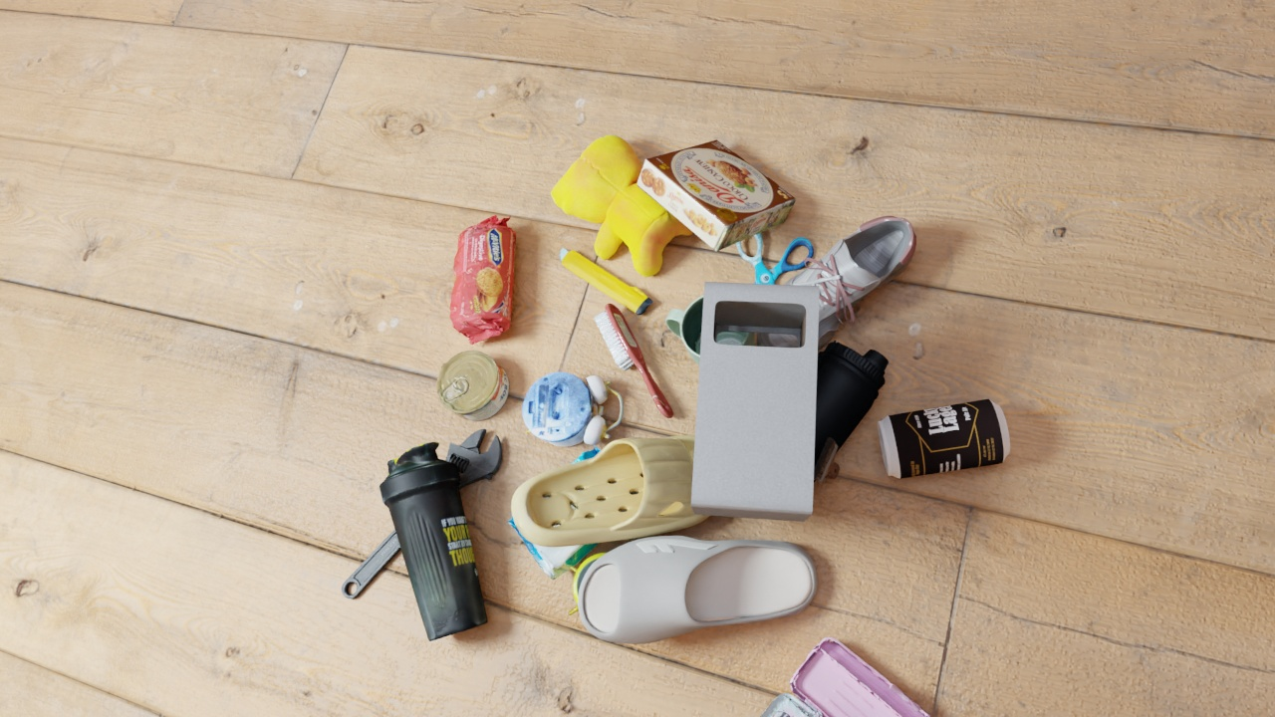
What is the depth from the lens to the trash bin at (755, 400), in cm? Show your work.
Edges: (764, 285), (752, 518)
Actual span across the view ≈ 24.2 cm
Span in the image = √((764 - 752)² + (518 - 285)²) = 233 px
Focal length ≈ 910 px
Depth = focal length × actual span / span in the image = 910 × 24.2 / 233 = 94.5 cm
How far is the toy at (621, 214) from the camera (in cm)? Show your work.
Edges: (575, 160), (661, 268)
Actual span across the view ≈ 18.1 cm
Span in the image = √((661 - 575)² + (268 - 160)²) = 138 px
Depth = focal length × actual span / span in the image = 910 × 18.1 / 138 = 119.4 cm
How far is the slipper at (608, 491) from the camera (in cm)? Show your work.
Edges: (510, 507), (692, 476)
Actual span across the view ≈ 20.5 cm
Span in the image = √((692 - 510)² + (507 - 476)²) = 185 px
Depth = focal length × actual span / span in the image = 910 × 20.5 / 185 = 100.8 cm
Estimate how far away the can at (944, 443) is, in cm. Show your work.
Edges: (881, 452), (1009, 430)
Actual span across the view ≈ 14.2 cm
Span in the image = √((1009 - 881)² + (452 - 430)²) = 130 px
Depth = focal length × actual span / span in the image = 910 × 14.2 / 130 = 99.4 cm
